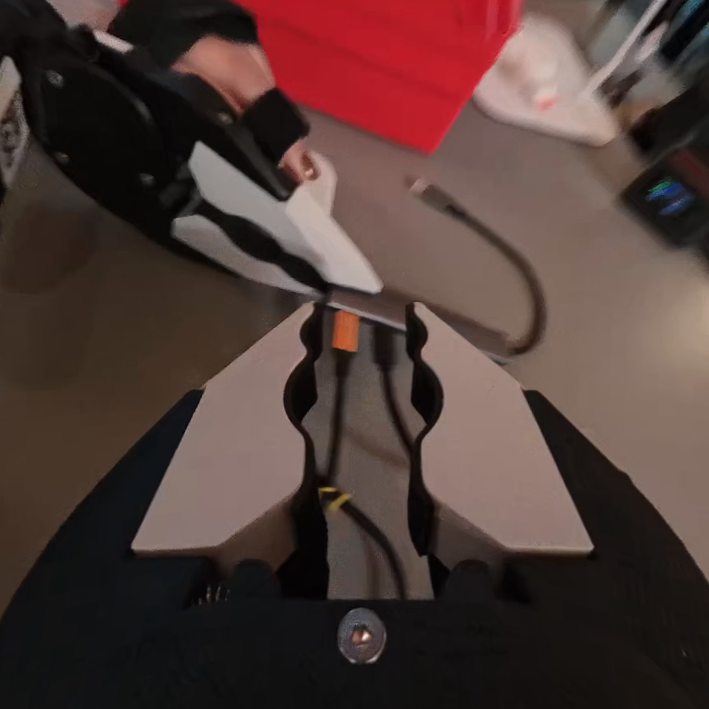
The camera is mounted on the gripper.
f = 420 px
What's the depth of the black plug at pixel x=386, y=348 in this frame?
Around 23.7 cm
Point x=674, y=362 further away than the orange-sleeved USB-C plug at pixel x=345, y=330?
Yes
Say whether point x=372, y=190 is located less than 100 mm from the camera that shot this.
No
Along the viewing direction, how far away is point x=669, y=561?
Around 6.1 cm
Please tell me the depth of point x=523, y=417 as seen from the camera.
Around 8.7 cm
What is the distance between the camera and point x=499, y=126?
Around 38.6 cm
